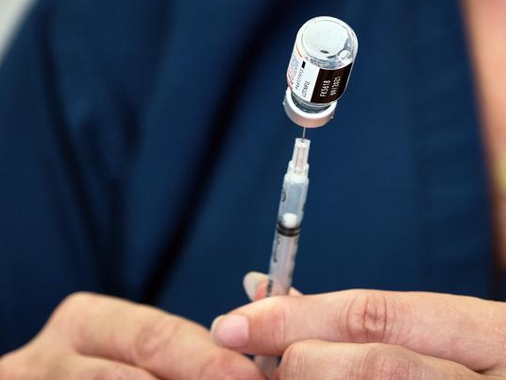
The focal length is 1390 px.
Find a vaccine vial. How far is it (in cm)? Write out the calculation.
Position in the image: (319, 70)
Edges: (302, 126), (333, 17)
Span in the image = √((333 − 302)² + (126 − 17)²) = 113 px
True span ≈ 3.1 cm
Distance = focal length × true span / span in the image = 1390 × 3.1 / 113 = 38.1 cm
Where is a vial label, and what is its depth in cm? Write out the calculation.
Position in the image: (315, 79)
Edges: (287, 69), (344, 89)
Span in the image = √((344 − 287)² + (89 − 69)²) = 60 px
True span ≈ 1.6 cm
Distance = focal length × true span / span in the image = 1390 × 1.6 / 60 = 37.1 cm
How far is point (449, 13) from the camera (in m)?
0.555
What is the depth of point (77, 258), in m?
0.552
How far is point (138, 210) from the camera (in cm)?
54.1
